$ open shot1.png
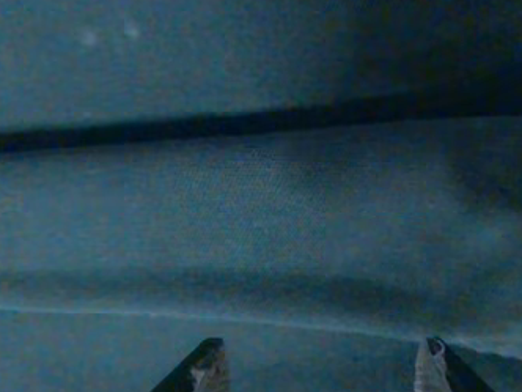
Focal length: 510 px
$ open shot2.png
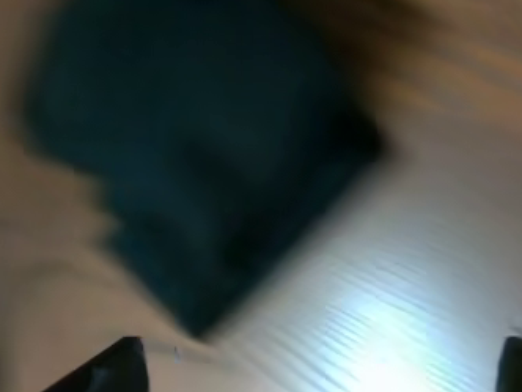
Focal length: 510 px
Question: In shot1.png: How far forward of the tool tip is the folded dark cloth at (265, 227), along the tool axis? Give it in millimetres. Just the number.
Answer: 50

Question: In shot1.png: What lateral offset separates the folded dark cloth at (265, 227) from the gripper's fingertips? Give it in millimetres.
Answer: left 15

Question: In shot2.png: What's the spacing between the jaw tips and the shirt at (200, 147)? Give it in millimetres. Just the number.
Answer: 197

